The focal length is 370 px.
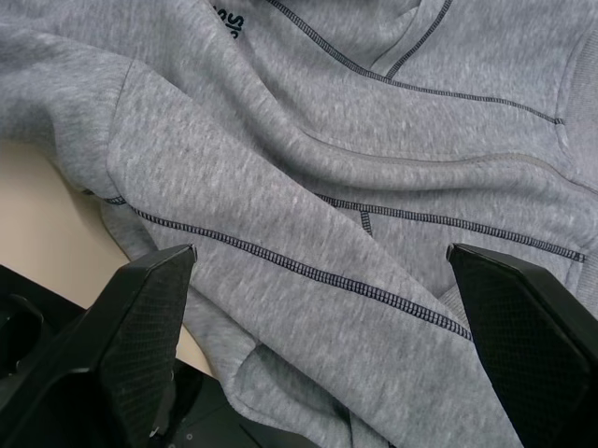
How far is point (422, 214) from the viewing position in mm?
212

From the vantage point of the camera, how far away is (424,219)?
0.690ft

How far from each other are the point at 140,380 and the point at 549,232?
0.235 m

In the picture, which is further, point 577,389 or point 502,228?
point 502,228

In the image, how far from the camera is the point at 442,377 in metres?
0.156

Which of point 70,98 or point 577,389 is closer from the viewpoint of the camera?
point 577,389

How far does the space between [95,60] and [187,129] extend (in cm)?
5.1

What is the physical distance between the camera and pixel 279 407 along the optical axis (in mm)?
172

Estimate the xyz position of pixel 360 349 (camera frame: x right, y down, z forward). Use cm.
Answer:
(2.9, 5.5, 16.1)

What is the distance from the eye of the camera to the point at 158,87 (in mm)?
163

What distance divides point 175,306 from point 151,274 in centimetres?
1.6

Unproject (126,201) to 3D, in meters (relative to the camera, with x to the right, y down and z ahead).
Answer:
(-0.076, -0.011, 0.165)

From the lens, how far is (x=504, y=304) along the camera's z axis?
0.077m

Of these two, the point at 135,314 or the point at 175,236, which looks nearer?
the point at 135,314

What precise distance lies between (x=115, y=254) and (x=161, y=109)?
3.54 inches

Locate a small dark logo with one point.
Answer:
(229, 18)

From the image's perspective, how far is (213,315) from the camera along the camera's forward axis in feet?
0.590

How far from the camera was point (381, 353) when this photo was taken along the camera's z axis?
16.0 cm
